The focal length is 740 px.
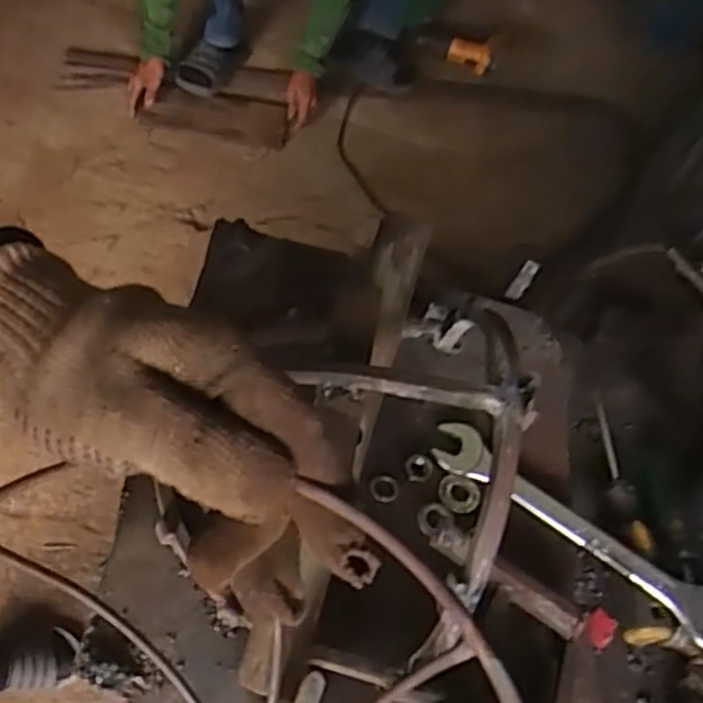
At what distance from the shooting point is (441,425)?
0.512 metres

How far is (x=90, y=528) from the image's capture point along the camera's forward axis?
48.50 inches

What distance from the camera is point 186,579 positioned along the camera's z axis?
411 millimetres

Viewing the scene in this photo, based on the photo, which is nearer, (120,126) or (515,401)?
(515,401)

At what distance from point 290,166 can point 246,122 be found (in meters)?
0.187

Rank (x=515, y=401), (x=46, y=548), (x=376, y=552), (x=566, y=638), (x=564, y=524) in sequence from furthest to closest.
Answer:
(x=46, y=548) > (x=564, y=524) > (x=566, y=638) > (x=515, y=401) > (x=376, y=552)

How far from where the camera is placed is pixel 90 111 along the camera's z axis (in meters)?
1.757

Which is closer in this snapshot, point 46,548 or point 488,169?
point 46,548

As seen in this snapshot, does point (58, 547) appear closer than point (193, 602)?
No

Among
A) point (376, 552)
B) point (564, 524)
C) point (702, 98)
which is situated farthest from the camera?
point (702, 98)

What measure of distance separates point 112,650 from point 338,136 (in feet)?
5.410

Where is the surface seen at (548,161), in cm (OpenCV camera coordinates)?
(46.1, -44.5, 191.1)

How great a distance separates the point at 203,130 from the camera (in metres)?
1.777

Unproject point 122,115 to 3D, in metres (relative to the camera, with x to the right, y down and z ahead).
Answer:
(-0.536, -0.544, 1.747)

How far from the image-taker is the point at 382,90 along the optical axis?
1.934 m

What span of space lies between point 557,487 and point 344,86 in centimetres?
157.9

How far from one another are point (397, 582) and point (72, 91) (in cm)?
167.4

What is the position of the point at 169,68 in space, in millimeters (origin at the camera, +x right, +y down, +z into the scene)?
(-423, -643, 1749)

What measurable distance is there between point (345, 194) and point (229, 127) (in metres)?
0.320

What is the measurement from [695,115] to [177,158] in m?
1.147

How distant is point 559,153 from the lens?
6.252 feet

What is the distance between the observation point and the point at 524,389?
394 millimetres

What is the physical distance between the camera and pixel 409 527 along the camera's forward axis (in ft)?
1.522
